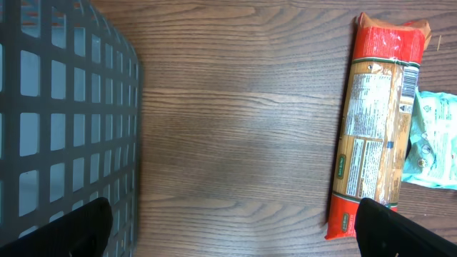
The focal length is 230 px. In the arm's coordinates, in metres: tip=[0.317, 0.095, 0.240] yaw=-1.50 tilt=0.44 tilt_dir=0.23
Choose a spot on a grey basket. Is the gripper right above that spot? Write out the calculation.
Grey basket: at (72, 74)
Where the gripper would land: (241, 149)
Offset right in the picture ≈ -0.139 m
Offset up in the picture ≈ 0.077 m
Picture right, in the arm's axes = (cos(yaw), sin(yaw)) = (cos(-1.50), sin(-1.50)) = (0.071, -0.997)
Picture up, in the arm's axes = (-sin(yaw), cos(yaw)) = (0.997, 0.071)
Move = offset right * picture right + offset up * picture up = -0.139 * (0.071, -0.997) + 0.077 * (0.997, 0.071) = (0.067, 0.144) m
Target = tip + move = (0.317, 0.095) + (0.067, 0.144) = (0.384, 0.239) m
Length of the move = sqrt(0.067^2 + 0.144^2) = 0.159 m
Lined up (within 0.02 m)? 0.159 >= 0.02, so no
